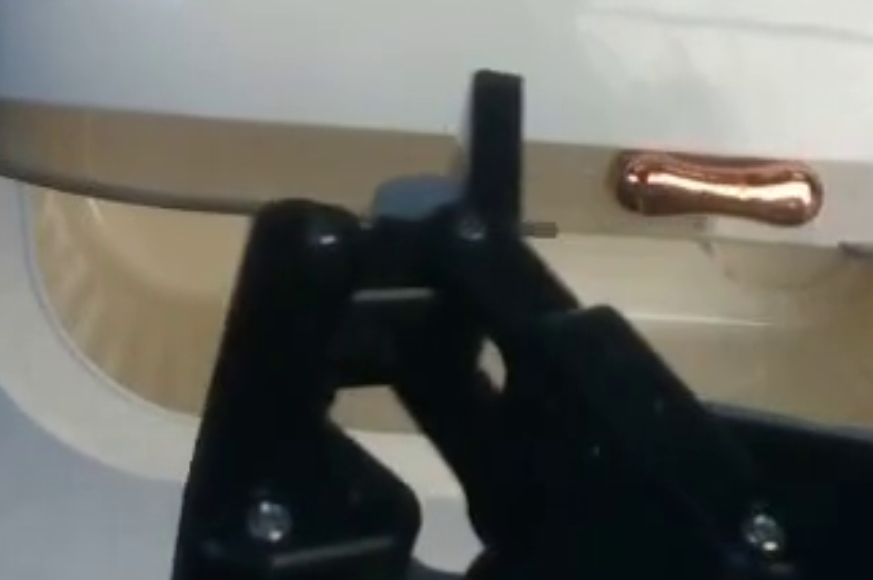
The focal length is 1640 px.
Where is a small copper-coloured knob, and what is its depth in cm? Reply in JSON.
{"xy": [714, 191], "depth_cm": 34.0}
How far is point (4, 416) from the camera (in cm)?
61.8
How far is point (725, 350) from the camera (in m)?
0.593
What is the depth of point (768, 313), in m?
0.608
